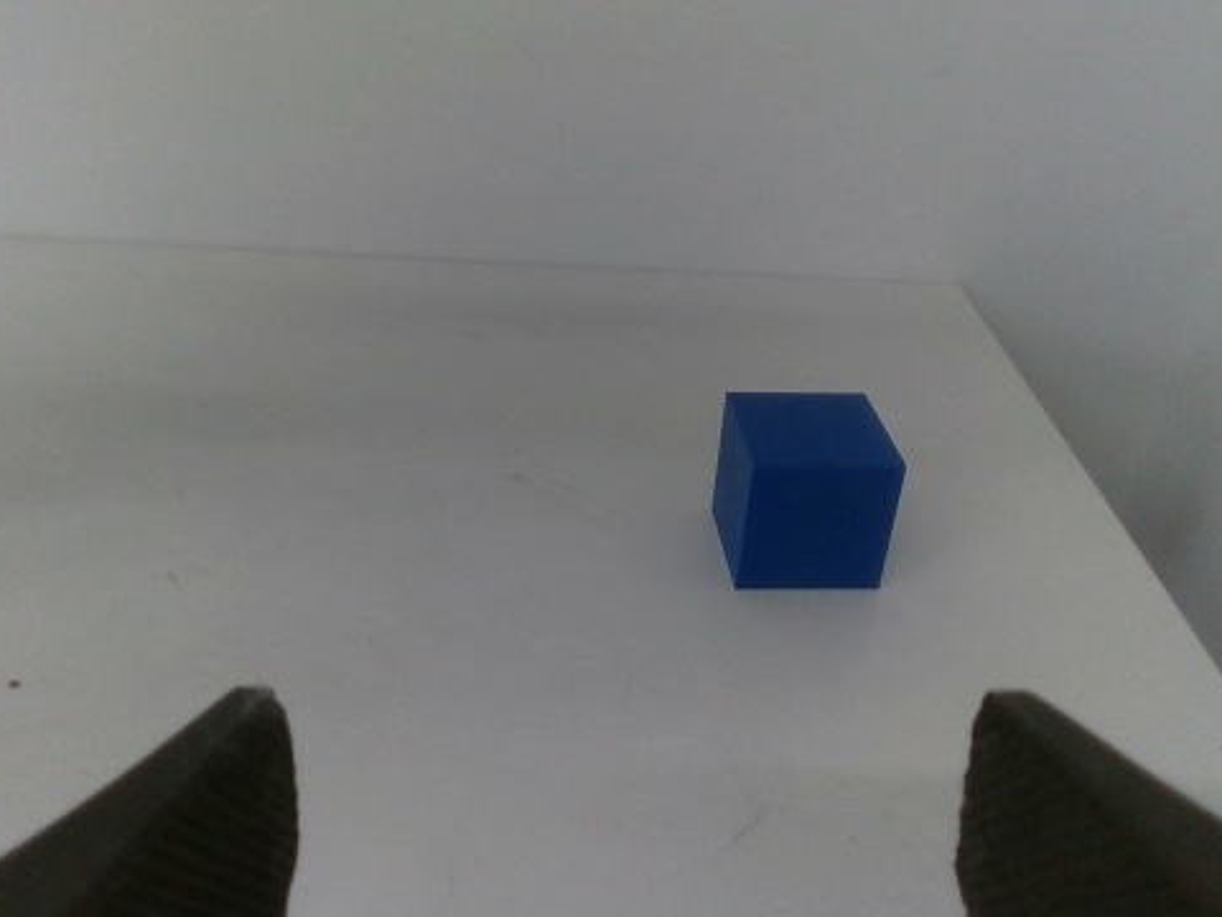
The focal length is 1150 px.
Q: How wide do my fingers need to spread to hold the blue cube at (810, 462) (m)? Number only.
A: 0.07
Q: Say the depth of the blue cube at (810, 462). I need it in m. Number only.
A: 0.38
